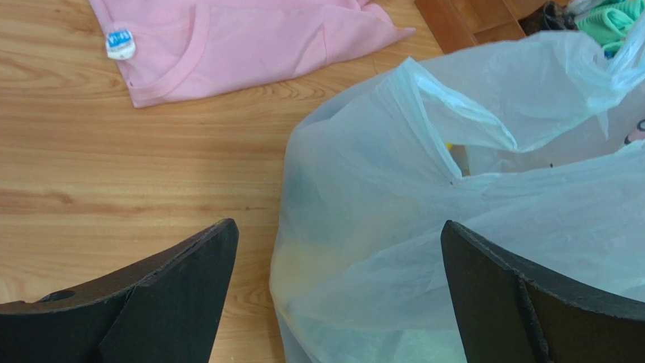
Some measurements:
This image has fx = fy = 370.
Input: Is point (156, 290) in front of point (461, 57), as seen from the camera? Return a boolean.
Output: True
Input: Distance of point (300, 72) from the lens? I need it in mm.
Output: Approximately 397 mm.
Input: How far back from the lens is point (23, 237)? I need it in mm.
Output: Approximately 297 mm.
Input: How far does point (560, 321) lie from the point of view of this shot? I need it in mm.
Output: Approximately 67 mm.
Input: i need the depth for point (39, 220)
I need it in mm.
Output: Approximately 303 mm.
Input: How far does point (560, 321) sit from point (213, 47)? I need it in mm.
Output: Approximately 374 mm.
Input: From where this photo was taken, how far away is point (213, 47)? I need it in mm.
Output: Approximately 368 mm.
